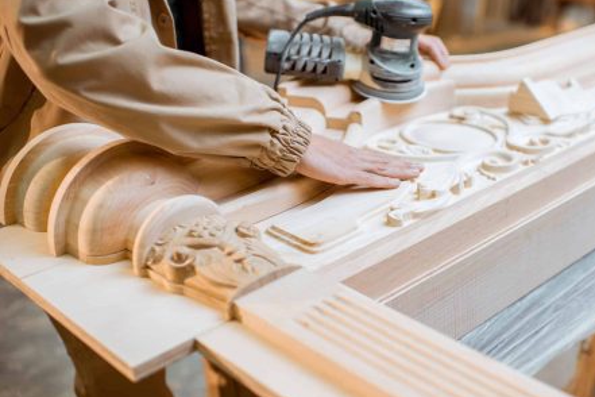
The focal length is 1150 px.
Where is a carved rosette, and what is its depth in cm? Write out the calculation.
Location: (213, 261)
Edge pixels: (146, 258), (296, 266)
Span in pixels = √((296 − 146)² + (266 − 258)²) = 150 px
True span ≈ 19.8 cm
Depth = focal length × true span ÷ span in pixels = 1150 × 19.8 ÷ 150 = 151.8 cm
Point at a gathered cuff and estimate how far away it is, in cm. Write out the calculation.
Location: (284, 147)
Edge pixels: (265, 169), (305, 123)
Span in pixels = √((305 − 265)² + (169 − 123)²) = 61 px
True span ≈ 8.9 cm
Depth = focal length × true span ÷ span in pixels = 1150 × 8.9 ÷ 61 = 167.8 cm
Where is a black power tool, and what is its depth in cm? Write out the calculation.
Location: (360, 68)
Edge pixels: (265, 57), (417, 43)
Span in pixels = √((417 − 265)² + (57 − 43)²) = 153 px
True span ≈ 26.4 cm
Depth = focal length × true span ÷ span in pixels = 1150 × 26.4 ÷ 153 = 198.4 cm
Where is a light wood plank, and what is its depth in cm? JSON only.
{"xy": [495, 209], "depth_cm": 176.6}
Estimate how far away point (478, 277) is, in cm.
179.3
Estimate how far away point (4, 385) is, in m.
2.77
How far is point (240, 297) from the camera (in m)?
1.48
